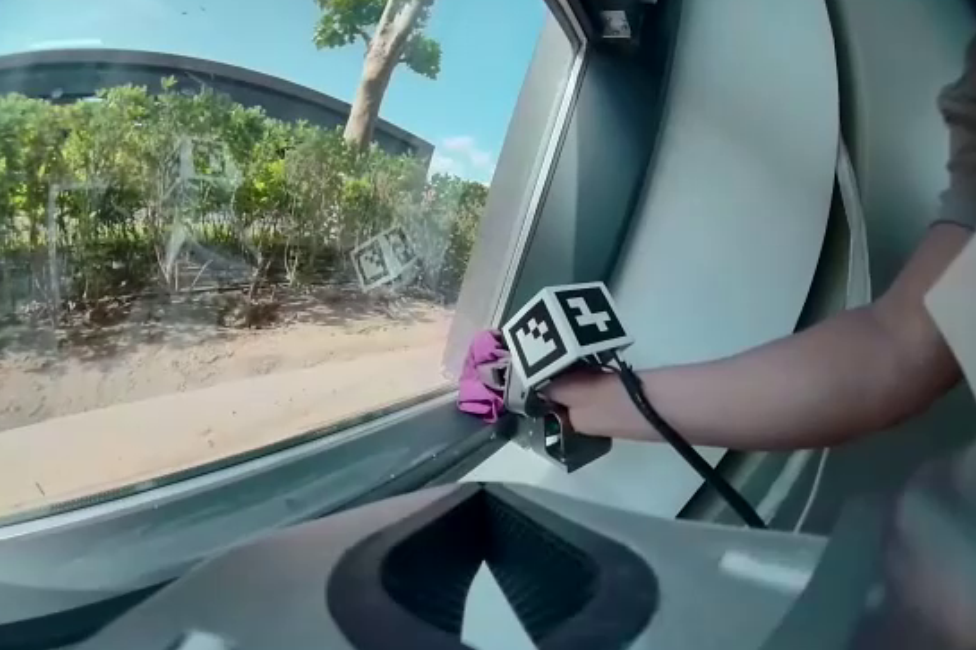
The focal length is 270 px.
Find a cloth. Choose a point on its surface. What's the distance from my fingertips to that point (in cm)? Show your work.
Where the fingertips would meet: at (495, 473), depth ≈ 11.0 cm
Cloth: at (484, 366), depth ≈ 33.5 cm
Ahead = object depth − fingertip depth = 33.5 − 11.0 = 22.5 cm
Right of the fingertips ≈ 0.2 cm
Down from the fingertips ≈ -3.3 cm
Straight-line distance = √(ahead² + right² + down²) = √(22.5² + 0.2² + (-3.3)²) = 22.7 cm
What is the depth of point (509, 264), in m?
0.381
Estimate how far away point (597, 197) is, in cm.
30.6
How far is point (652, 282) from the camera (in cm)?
31.6
